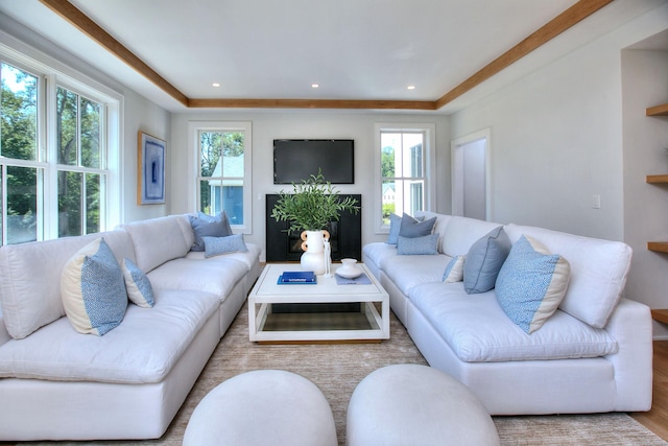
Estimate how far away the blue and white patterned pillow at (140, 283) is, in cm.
197.6
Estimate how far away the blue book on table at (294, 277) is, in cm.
273.8
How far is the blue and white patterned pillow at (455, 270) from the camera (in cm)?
249.2
